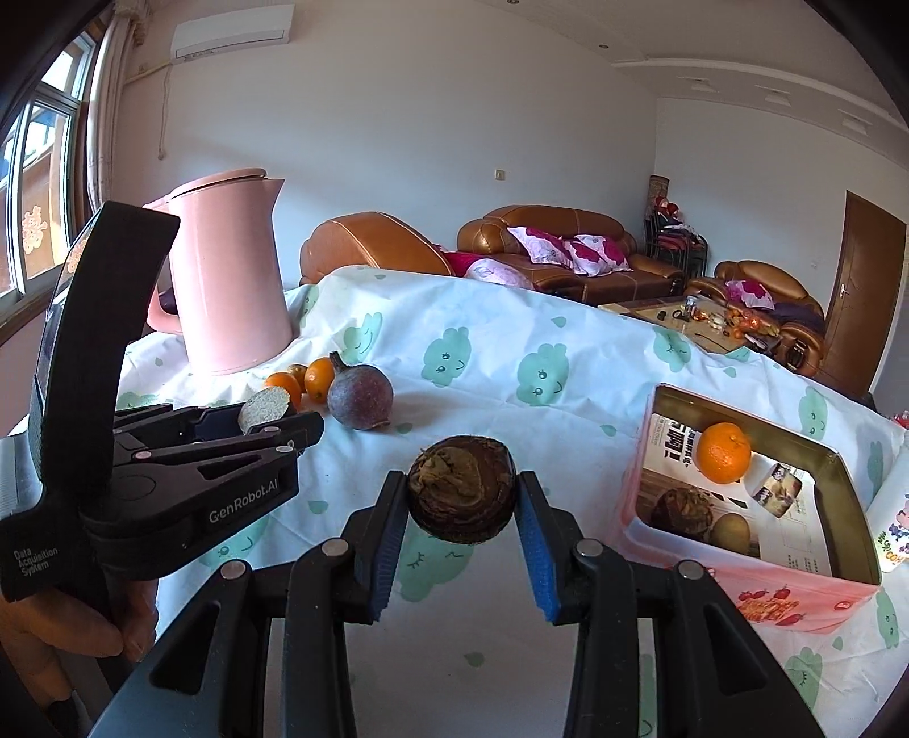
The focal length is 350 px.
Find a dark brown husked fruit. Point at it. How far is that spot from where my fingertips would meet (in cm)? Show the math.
Where the fingertips would meet: pixel (461, 487), depth ≈ 12.9 cm
Dark brown husked fruit: pixel (462, 493), depth ≈ 10.5 cm
Forward = object depth - fingertip depth = 10.5 - 12.9 = -2.4 cm
Right of the fingertips ≈ 0.0 cm
Down from the fingertips ≈ -0.5 cm
Straight-line distance = √(forward² + right² + down²) = √((-2.4)² + 0.0² + (-0.5)²) = 2.5 cm
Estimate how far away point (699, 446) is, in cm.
20.9
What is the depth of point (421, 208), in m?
2.322
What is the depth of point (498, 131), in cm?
227.1
